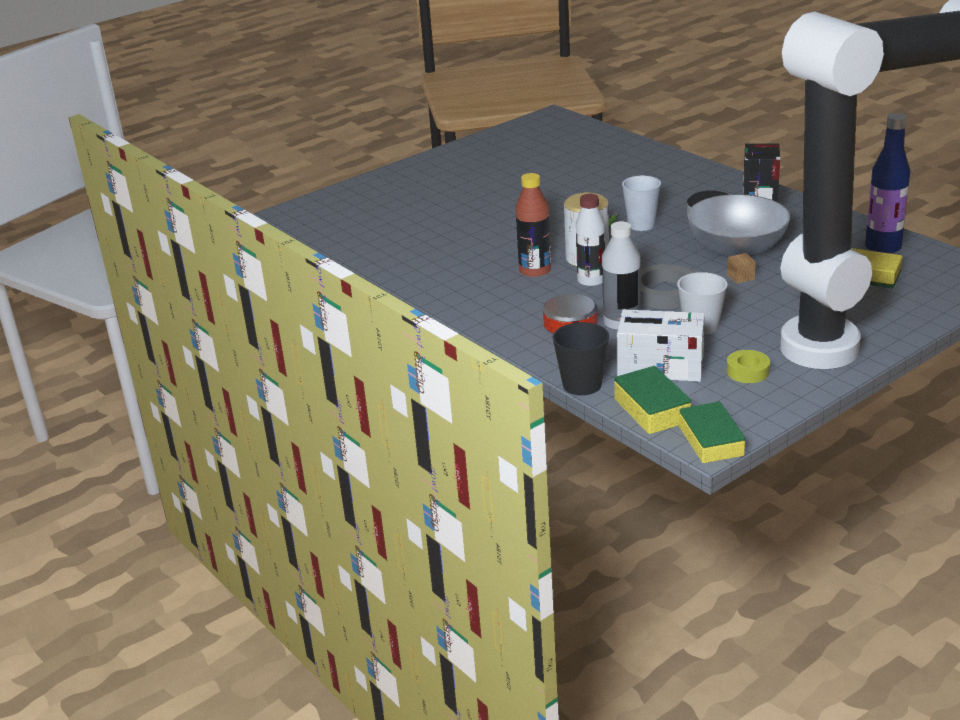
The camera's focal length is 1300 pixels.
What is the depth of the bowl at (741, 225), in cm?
218.5
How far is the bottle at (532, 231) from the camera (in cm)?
223.0
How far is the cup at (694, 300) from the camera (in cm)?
195.0
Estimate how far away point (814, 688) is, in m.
2.174
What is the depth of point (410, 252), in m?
2.295
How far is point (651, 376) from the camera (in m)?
1.827
